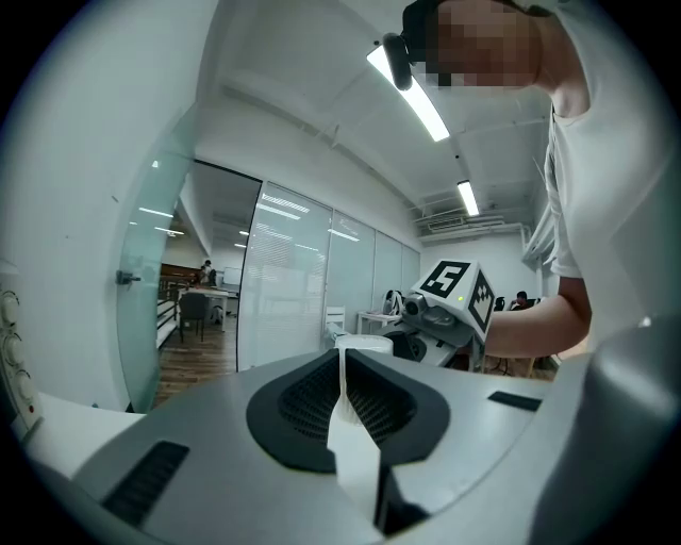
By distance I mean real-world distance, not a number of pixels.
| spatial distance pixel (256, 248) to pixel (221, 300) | 98 inches |
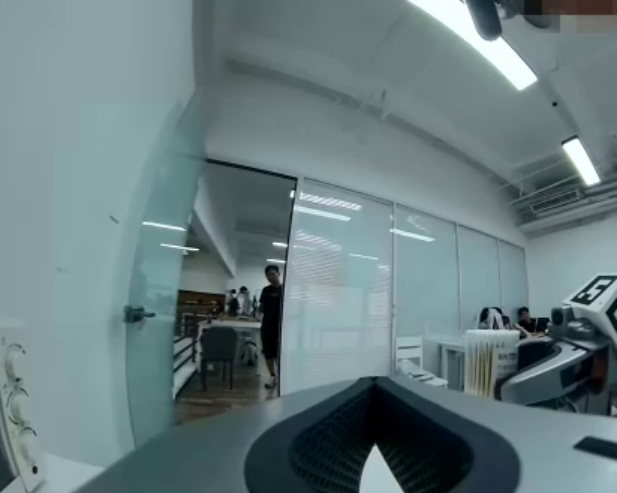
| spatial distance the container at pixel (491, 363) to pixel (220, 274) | 163 inches |
